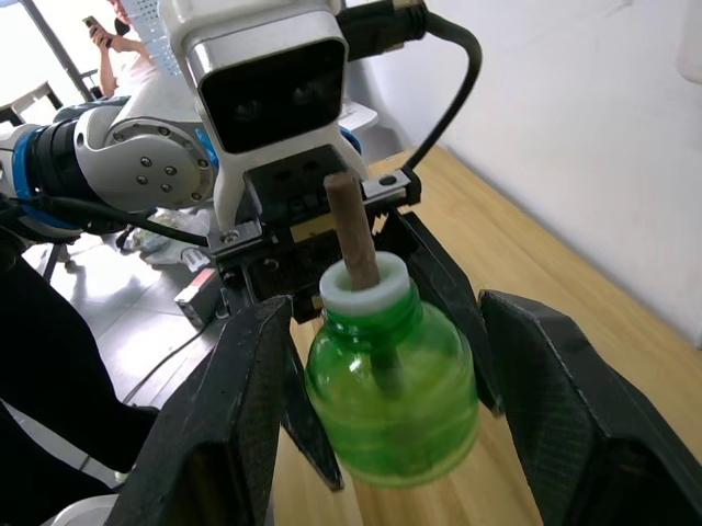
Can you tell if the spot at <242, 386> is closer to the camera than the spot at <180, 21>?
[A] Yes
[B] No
A

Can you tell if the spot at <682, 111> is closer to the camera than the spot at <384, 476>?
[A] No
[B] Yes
A

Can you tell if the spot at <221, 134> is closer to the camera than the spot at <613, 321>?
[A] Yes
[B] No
A

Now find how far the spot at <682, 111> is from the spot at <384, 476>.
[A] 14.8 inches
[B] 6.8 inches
A

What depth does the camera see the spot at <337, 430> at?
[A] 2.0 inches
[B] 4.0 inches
B

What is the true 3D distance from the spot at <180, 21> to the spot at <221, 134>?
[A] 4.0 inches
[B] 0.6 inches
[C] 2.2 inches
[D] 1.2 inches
D

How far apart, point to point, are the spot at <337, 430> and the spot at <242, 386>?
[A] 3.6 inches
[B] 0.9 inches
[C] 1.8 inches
C

